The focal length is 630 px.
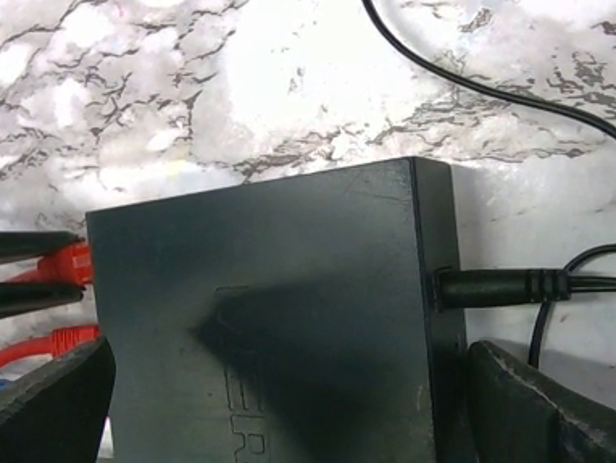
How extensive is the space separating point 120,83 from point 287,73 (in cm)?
6.5

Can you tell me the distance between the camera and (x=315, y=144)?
172mm

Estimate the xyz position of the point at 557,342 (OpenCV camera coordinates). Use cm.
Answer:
(5.6, 2.5, 14.1)

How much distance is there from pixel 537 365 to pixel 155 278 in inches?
3.74

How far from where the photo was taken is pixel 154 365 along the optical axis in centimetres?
16.3

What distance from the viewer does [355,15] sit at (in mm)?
165

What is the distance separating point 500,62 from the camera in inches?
5.77

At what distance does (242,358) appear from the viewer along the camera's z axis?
5.85 inches

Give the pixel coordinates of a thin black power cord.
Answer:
[499, 287]

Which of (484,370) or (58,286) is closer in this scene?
(484,370)

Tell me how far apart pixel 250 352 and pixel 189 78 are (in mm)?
90

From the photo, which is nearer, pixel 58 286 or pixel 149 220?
pixel 149 220

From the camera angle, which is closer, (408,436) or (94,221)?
(408,436)

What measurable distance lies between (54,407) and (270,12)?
0.387ft

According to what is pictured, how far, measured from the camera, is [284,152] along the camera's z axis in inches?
6.96

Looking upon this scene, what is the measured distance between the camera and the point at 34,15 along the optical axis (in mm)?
229

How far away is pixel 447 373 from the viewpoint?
0.134 metres

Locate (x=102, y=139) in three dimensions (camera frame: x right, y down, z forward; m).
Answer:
(-0.069, -0.030, 0.213)
